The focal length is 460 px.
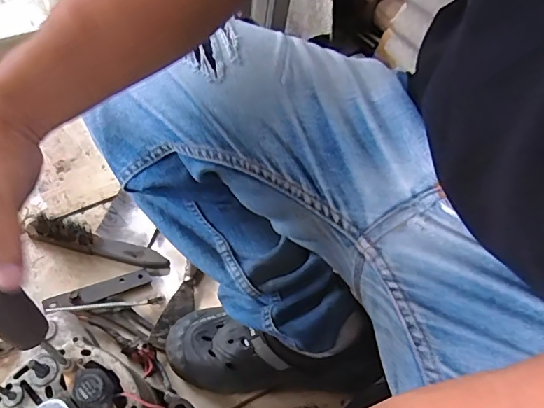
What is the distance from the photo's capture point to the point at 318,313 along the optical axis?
0.497 metres

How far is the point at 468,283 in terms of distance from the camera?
32.4 cm

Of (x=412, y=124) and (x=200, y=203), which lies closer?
(x=412, y=124)

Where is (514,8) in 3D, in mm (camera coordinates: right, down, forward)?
(117, -94, 265)

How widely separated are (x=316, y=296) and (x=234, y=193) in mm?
149

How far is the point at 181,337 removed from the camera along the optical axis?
0.584 meters

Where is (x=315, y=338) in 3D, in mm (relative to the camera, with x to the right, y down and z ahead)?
(44, 143, 489)

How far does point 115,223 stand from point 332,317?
0.408m

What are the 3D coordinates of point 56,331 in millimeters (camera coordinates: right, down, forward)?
(-268, 158, 529)

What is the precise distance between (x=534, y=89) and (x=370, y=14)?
0.886 m

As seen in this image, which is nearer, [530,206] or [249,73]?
[530,206]

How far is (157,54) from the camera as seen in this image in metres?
0.330

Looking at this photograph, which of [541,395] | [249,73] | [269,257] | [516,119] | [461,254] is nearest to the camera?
[541,395]

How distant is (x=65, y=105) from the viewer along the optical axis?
0.982 ft

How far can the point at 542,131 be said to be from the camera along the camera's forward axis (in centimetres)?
24.7

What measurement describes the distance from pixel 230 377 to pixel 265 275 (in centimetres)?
17.8

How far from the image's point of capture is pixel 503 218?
288mm

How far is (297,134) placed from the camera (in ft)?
1.308

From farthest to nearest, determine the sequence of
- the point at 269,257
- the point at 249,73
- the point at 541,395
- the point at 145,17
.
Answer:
1. the point at 269,257
2. the point at 249,73
3. the point at 145,17
4. the point at 541,395

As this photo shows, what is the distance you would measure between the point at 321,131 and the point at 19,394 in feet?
1.089

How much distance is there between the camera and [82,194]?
2.532ft

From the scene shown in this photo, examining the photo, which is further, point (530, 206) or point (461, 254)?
point (461, 254)

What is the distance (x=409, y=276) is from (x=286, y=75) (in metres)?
0.202
